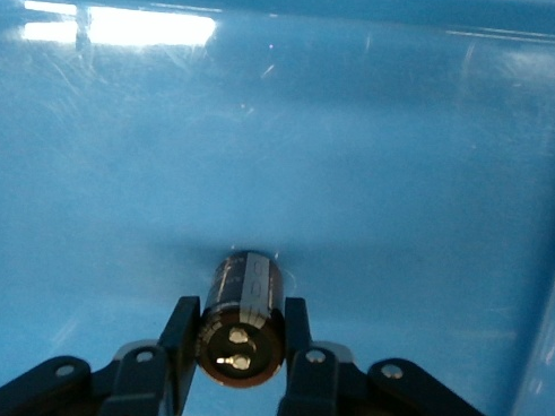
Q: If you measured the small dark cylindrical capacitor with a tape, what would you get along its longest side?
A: 0.051 m, roughly.
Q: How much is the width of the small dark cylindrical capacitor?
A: That'd be about 0.026 m.
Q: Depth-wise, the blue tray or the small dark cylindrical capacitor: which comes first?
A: Closer: the small dark cylindrical capacitor
